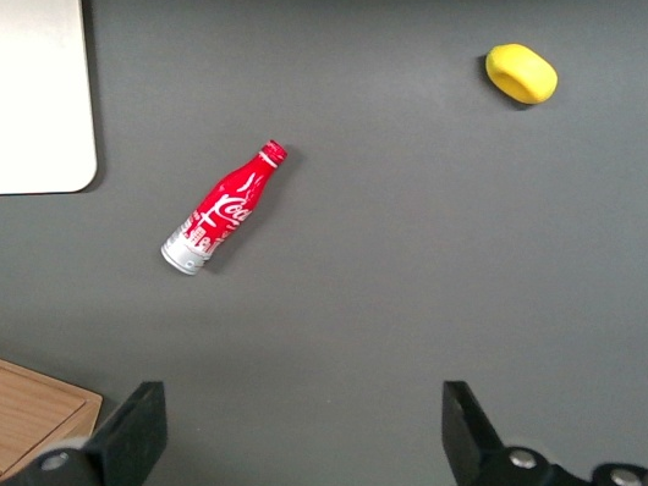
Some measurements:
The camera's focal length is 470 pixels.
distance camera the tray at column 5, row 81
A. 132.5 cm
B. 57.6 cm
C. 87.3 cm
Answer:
B.
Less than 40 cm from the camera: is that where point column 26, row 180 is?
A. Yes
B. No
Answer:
B.
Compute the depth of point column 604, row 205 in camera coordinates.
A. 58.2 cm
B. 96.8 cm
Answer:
A.
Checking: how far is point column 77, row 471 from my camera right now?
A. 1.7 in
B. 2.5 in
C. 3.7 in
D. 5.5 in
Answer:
C.
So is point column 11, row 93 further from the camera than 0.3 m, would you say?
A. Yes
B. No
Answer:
A.
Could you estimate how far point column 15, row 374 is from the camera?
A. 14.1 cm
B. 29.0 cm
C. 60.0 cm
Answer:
C.
